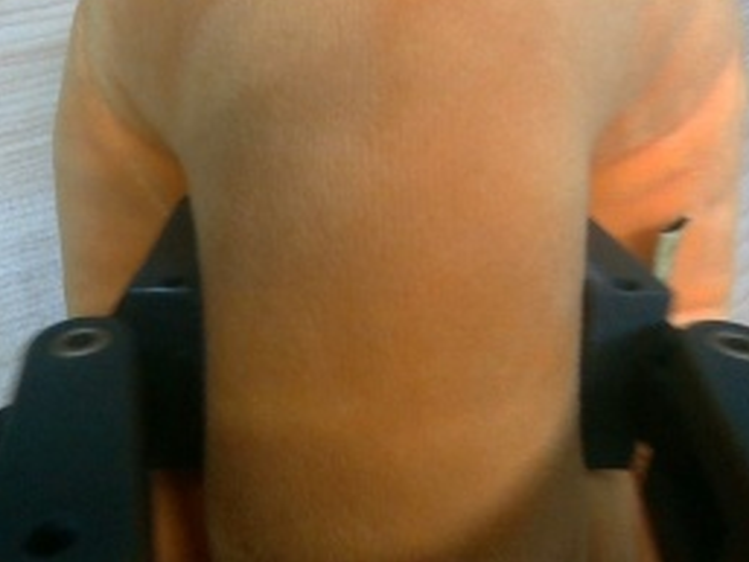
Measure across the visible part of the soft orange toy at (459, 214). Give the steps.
Actual size ≈ 14.9 cm
Edge pixels: (59, 214), (732, 214)
Apparent size = 732 − 59 = 673 px
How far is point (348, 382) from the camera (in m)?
0.070
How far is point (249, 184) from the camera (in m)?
0.075
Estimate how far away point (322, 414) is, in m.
0.070
